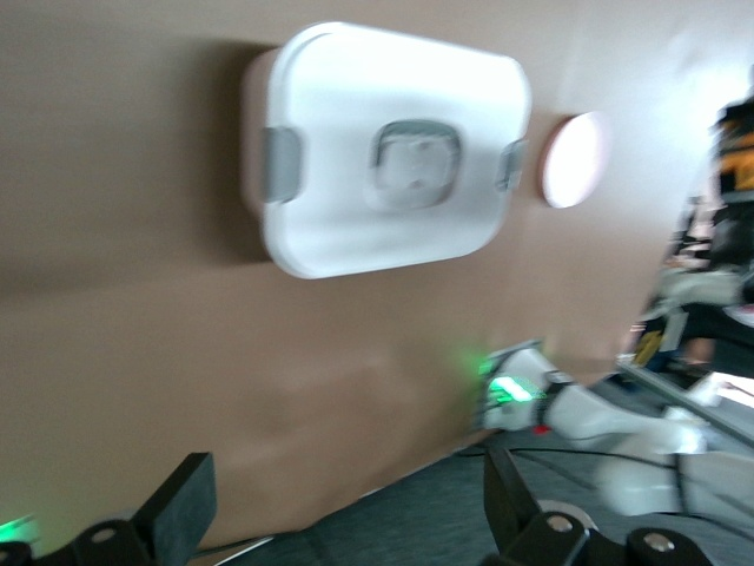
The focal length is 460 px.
- Say the depth of the white box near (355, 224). (Unit: millimetres)
= 484
- Where is the white box vertically relative to where my hand is pointing, in the wrist camera image (millimetres)? Use signs: + is up.
= 101
